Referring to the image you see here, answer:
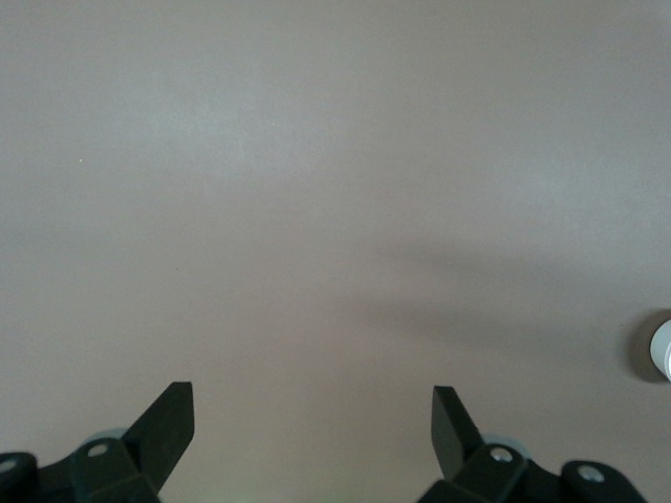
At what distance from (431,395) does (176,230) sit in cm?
46.5

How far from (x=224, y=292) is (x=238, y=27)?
37.7 centimetres

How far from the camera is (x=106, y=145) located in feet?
1.922

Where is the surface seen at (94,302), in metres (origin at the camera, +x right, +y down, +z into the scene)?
(-0.378, 0.072, 0.625)

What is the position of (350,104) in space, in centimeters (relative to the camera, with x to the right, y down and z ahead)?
(1.7, -21.3, 56.8)

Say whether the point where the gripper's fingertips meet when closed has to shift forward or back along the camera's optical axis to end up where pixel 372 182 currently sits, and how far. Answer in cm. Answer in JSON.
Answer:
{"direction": "forward", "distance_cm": 42.0}

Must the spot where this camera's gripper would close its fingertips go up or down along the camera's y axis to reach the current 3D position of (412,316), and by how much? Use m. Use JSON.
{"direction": "down", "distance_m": 0.030}

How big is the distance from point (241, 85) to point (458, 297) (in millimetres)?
438

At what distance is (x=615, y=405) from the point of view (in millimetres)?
630

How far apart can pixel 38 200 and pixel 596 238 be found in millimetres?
827

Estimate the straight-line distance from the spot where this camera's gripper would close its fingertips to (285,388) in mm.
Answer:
503

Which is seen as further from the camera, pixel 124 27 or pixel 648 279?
pixel 648 279

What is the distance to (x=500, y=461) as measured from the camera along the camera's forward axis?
0.349 feet

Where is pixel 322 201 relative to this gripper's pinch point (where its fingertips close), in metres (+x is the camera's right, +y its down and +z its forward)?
(-0.013, -0.141, 0.426)

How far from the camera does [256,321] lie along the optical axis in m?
0.623

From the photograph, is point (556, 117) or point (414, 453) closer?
point (556, 117)

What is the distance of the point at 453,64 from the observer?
55.5 centimetres

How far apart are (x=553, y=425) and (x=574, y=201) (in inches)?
13.85

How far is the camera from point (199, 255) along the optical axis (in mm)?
609

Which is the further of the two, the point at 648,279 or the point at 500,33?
the point at 648,279

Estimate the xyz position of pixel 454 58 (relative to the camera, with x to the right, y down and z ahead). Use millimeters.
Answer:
(159, -272, 554)

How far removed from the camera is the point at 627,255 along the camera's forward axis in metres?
0.592

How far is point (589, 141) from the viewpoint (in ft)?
1.862

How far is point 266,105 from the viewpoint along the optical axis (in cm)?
57.1

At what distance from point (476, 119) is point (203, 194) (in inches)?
15.90
